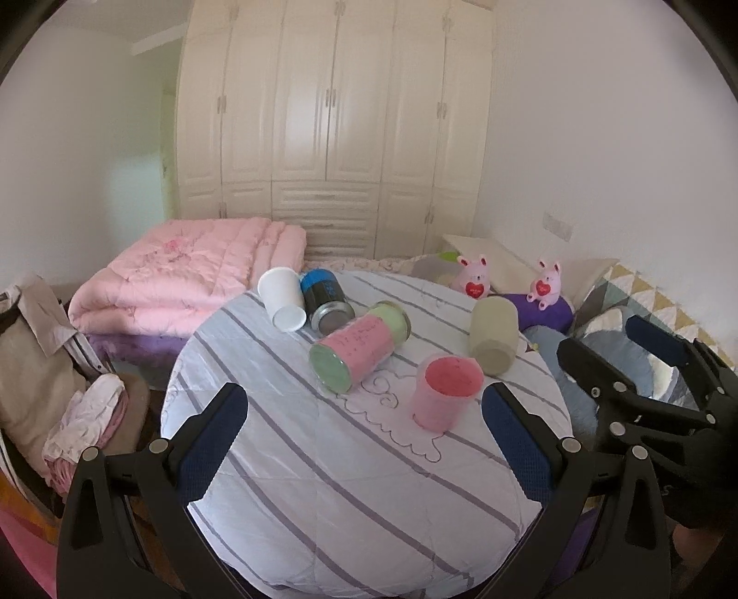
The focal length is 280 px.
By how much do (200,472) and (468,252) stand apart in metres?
1.681

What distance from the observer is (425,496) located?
0.693 ft

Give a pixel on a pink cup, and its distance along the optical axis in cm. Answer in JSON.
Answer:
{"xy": [445, 399], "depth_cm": 24.6}

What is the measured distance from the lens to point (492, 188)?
1.820 meters

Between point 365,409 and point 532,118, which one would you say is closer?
point 365,409

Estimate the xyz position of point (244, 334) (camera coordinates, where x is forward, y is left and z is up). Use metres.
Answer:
(0.399, 0.178, -0.047)

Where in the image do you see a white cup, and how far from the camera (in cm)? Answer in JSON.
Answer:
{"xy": [282, 297], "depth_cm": 40.0}

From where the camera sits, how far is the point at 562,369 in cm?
12.0

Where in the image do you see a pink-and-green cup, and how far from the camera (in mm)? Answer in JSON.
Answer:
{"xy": [357, 353], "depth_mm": 308}

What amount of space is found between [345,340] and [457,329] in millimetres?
226

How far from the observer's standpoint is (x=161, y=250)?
1.060 m

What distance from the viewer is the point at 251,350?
0.371 metres

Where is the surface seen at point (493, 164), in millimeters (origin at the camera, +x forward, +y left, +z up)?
(1756, -959, 1024)

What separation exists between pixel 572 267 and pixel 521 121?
1.025 m

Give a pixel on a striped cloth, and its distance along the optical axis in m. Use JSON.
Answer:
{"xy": [350, 498], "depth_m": 0.208}

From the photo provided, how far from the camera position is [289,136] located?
1.707 metres

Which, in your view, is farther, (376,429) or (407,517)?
(376,429)

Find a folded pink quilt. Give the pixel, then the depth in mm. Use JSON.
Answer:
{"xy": [184, 281], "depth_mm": 825}

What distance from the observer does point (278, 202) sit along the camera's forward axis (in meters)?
1.934

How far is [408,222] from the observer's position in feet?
6.917

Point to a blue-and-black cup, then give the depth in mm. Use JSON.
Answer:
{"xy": [324, 300], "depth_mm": 395}

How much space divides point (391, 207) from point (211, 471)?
2132mm

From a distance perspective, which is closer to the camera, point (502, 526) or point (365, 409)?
point (502, 526)
